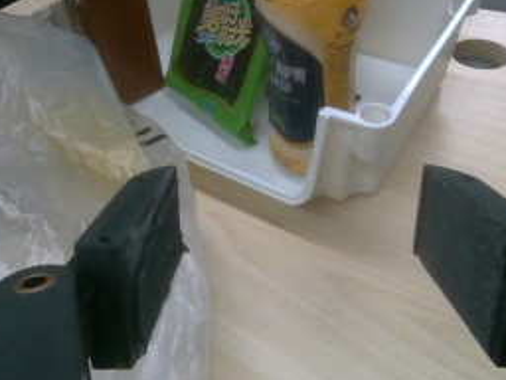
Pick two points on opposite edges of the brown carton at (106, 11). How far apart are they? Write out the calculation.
Physical size ≈ 5.6 cm
Opposite edges: (72, 19), (147, 3)
Size in pixels = √((147 - 72)² + (19 - 3)²) = 77 px
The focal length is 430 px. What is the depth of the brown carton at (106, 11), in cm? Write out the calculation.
Distance from the camera = focal length × physical size / size in pixels = 430 × 5.6 / 77 = 31.3 cm
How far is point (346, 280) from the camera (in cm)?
24.0
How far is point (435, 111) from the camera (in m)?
0.33
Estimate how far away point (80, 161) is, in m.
0.21
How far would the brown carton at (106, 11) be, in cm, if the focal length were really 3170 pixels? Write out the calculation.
Distance from the camera = focal length × physical size / size in pixels = 3170 × 5.6 / 77 = 230.5 cm
